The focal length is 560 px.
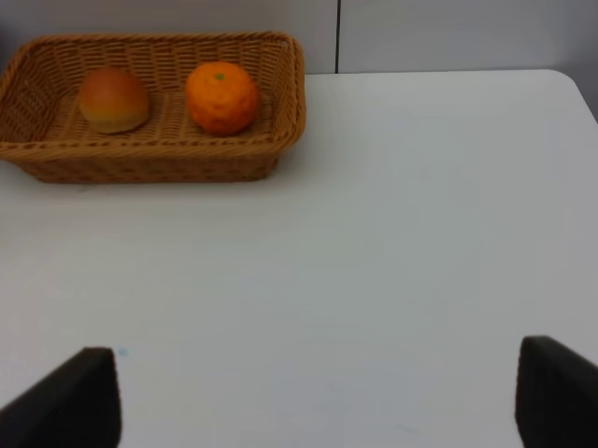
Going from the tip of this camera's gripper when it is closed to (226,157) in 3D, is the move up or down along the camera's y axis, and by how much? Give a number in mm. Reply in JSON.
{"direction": "up", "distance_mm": 91}

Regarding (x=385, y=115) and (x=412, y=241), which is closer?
(x=412, y=241)

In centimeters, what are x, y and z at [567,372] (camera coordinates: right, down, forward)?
(4.7, 2.5, 9.8)

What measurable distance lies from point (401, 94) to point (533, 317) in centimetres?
30.5

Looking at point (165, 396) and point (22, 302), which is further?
point (22, 302)

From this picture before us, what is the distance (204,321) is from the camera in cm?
43.8

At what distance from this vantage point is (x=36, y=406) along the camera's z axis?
0.302 feet

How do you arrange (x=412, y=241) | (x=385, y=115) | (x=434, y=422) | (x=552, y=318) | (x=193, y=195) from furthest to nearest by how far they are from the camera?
(x=385, y=115), (x=193, y=195), (x=412, y=241), (x=552, y=318), (x=434, y=422)

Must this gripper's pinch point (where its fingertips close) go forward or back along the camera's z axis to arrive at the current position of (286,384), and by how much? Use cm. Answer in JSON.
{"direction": "forward", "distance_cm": 28.0}

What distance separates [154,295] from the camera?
457 mm

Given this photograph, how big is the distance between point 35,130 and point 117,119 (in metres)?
0.09

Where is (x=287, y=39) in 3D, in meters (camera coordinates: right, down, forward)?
(-0.011, -0.198, 0.595)

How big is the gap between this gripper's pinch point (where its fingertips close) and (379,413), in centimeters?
28.5

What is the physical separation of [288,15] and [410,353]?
0.38 metres

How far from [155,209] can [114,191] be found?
5.0cm

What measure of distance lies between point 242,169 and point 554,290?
0.28 m

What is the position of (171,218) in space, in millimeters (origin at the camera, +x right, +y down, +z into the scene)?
(-116, -8, 515)

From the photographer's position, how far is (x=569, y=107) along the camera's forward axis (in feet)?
1.99

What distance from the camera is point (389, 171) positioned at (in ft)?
1.80

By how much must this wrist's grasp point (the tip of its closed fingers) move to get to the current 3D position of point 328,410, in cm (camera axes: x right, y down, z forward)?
(1.6, 9.4, 26.6)

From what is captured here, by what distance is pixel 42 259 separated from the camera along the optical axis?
48.7 cm

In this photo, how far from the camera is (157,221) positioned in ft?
1.68

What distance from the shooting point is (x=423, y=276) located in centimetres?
46.0

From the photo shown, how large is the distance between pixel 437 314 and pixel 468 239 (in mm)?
85

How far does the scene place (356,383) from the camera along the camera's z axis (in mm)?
399

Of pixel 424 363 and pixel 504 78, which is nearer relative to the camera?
pixel 424 363

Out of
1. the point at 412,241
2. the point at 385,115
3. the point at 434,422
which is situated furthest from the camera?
the point at 385,115
